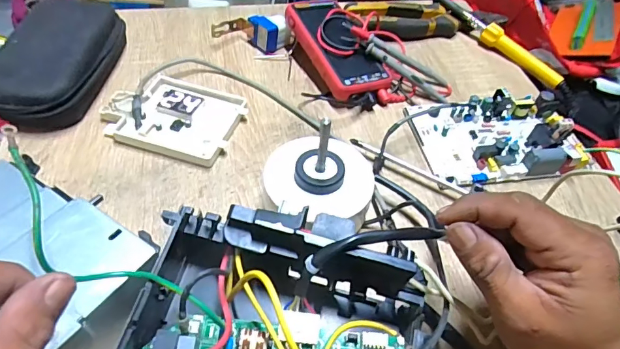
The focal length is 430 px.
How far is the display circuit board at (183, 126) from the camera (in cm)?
45.5
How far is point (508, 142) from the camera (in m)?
0.442
